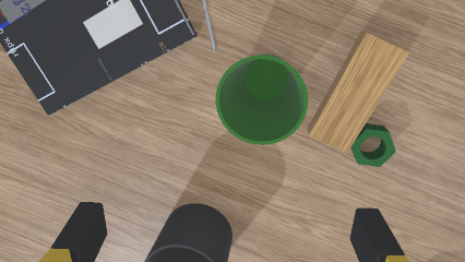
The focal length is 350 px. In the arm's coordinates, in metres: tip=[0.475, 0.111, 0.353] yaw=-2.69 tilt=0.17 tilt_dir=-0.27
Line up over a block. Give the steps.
Block: pixel (356, 91)
Where the gripper would land: (264, 77)
Gap right in the image ≈ 0.089 m
Gap up in the image ≈ -0.005 m
Image right, in the arm's axes = (cos(yaw), sin(yaw)) = (cos(-2.69), sin(-2.69)) = (-0.900, -0.436)
Image up, in the arm's axes = (-sin(yaw), cos(yaw)) = (0.436, -0.900)
Move = gap right × image right + gap up × image up = 0.089 × (-0.900, -0.436) + (-0.005) × (0.436, -0.900) = (-0.082, -0.034) m
Target = tip + move = (0.475, 0.111) + (-0.082, -0.034) = (0.393, 0.077) m
Length of the move = √((-0.082)² + (-0.034)²) = 0.089 m
Lined up to begin with (within 0.02 m)? 0.089 ≥ 0.02, so no
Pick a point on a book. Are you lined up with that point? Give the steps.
Book: pixel (87, 13)
Where the gripper would land: (264, 77)
Gap right in the image ≈ -0.176 m
Gap up in the image ≈ 0.059 m
Image right, in the arm's axes = (cos(yaw), sin(yaw)) = (cos(-2.69), sin(-2.69)) = (-0.900, -0.436)
Image up, in the arm's axes = (-sin(yaw), cos(yaw)) = (0.436, -0.900)
Move = gap right × image right + gap up × image up = -0.176 × (-0.900, -0.436) + 0.059 × (0.436, -0.900) = (0.184, 0.024) m
Target = tip + move = (0.475, 0.111) + (0.184, 0.024) = (0.659, 0.135) m
Length of the move = √(0.184² + 0.024²) = 0.186 m
Lined up (within 0.02 m)? 0.186 ≥ 0.02, so no
